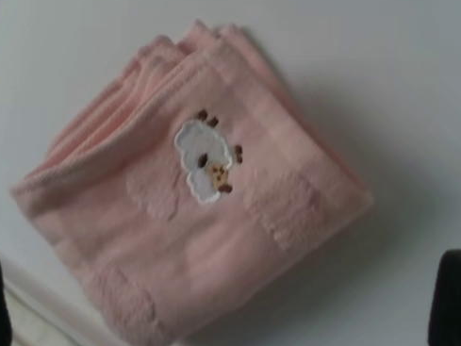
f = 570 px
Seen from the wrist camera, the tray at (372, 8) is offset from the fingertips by 9.6 centimeters right.
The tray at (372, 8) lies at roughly 31.0 centimeters from the camera.
